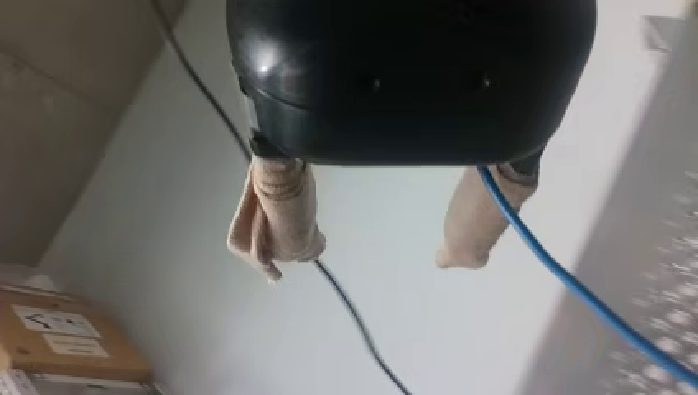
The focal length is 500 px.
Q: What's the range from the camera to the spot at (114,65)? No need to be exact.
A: It's roughly 2.12 m from the lens.
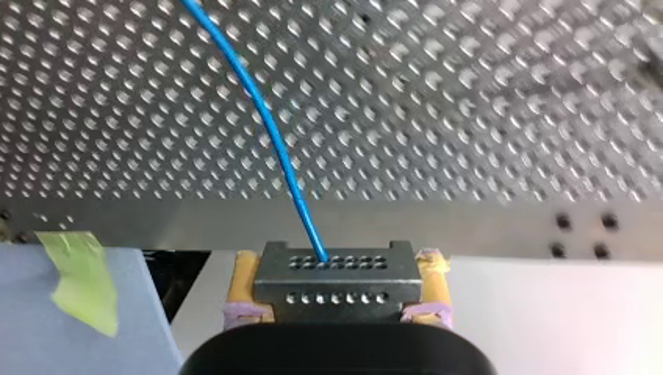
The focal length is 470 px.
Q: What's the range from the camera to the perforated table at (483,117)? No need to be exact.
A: It's roughly 0.29 m from the lens.
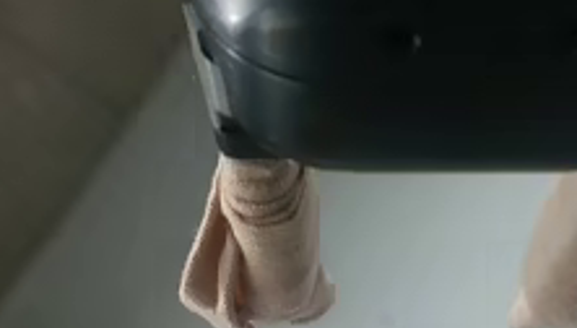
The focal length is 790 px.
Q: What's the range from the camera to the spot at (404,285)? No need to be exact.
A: It's roughly 1.33 m from the lens.
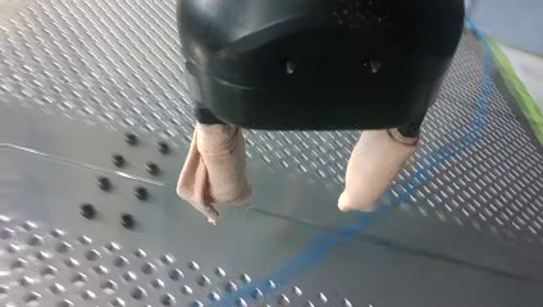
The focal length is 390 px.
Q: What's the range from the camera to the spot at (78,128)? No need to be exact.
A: It's roughly 0.36 m from the lens.
